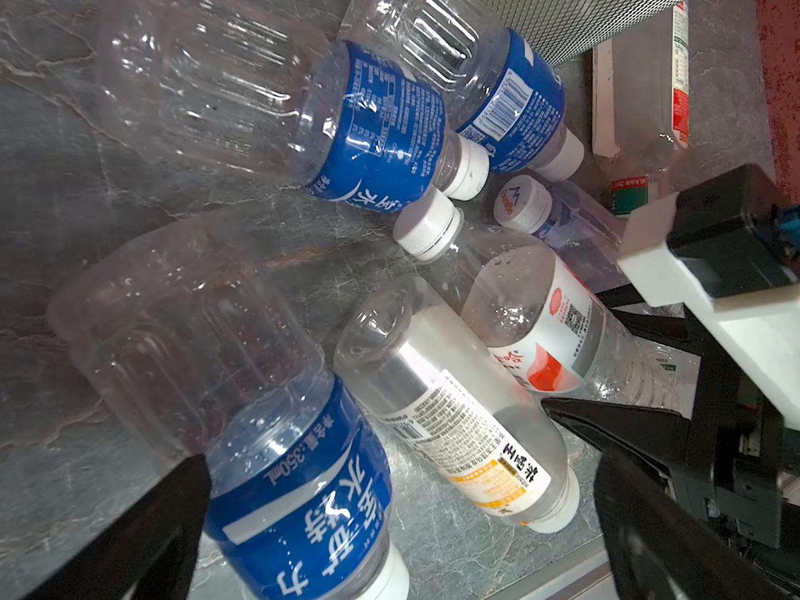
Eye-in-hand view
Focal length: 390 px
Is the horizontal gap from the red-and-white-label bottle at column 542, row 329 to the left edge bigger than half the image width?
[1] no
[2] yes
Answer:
2
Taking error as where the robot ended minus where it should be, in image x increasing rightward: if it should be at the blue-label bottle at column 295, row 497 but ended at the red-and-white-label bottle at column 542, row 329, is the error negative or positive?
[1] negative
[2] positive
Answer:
2
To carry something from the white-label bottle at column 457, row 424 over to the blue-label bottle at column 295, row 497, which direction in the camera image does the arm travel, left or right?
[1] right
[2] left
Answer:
2
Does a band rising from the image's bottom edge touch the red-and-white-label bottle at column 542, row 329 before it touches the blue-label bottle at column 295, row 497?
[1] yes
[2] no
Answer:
2
